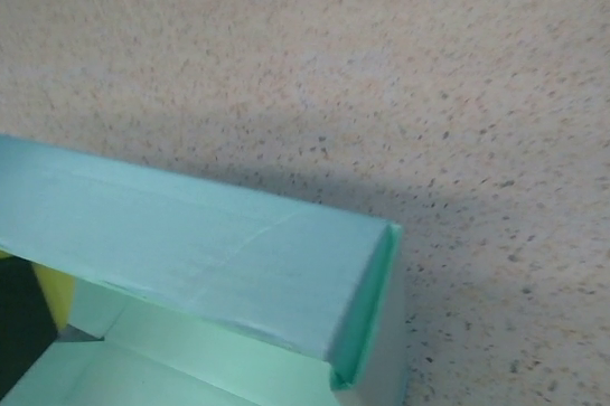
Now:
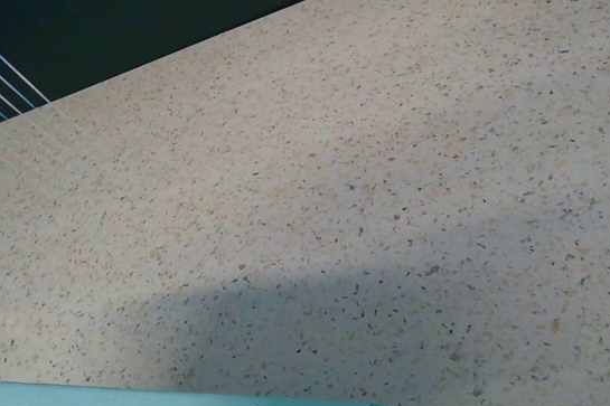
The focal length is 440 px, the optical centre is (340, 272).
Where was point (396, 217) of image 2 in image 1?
[483, 131]
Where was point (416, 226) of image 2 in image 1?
[500, 143]
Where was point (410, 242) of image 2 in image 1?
[491, 155]
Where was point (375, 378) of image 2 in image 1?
[434, 259]
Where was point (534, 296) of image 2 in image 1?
[597, 226]
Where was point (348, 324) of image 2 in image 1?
[417, 210]
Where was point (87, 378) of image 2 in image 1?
hidden
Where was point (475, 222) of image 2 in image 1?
[557, 152]
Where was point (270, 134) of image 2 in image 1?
[372, 30]
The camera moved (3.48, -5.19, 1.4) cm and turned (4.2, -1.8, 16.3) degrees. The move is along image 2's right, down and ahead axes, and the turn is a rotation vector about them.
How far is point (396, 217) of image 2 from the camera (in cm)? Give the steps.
In image 1: (483, 131)
Lens distortion: small
Without the rotation = (483, 131) rotated by (-4.2, 1.8, -16.3) degrees = (454, 129)
Parallax in y = 129 - 217 = -88 px
Pixels from centre = 129 - 272 = -143 px
Depth = (focal length * move down - pixels from centre * move ahead) / parallax = (440 * (-5.19) - (-143) * 1.4) / (-88) = (-2283.6 - (-200.2)) / (-88) = -2083.4 / (-88) = 23.7 cm
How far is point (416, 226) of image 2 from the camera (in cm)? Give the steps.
In image 1: (500, 143)
Lens distortion: small
Without the rotation = (500, 143) rotated by (-4.2, 1.8, -16.3) degrees = (474, 135)
Parallax in y = 135 - 226 = -91 px
Pixels from centre = 135 - 272 = -137 px
Depth = (focal length * move down - pixels from centre * move ahead) / parallax = (440 * (-5.19) - (-137) * 1.4) / (-91) = (-2283.6 - (-191.8)) / (-91) = -2091.8 / (-91) = 23.0 cm
